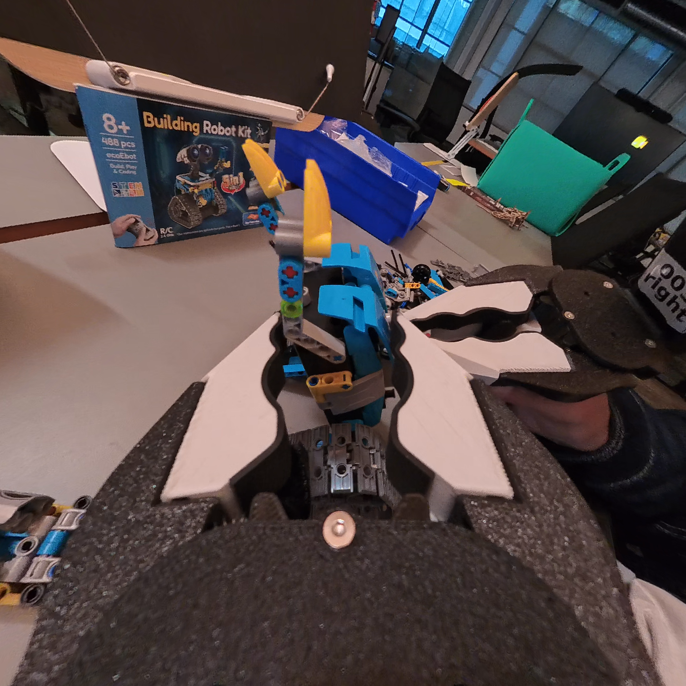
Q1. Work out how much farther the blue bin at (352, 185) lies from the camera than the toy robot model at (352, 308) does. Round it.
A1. 37 centimetres

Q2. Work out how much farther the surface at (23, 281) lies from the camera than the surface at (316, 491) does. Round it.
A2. 7 centimetres

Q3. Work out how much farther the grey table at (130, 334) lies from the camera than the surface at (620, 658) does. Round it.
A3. 20 centimetres

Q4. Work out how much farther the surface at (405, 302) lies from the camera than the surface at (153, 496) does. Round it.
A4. 36 centimetres

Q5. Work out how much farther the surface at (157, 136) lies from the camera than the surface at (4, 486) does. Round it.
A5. 10 centimetres

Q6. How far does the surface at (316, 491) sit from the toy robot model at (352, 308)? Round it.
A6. 10 centimetres

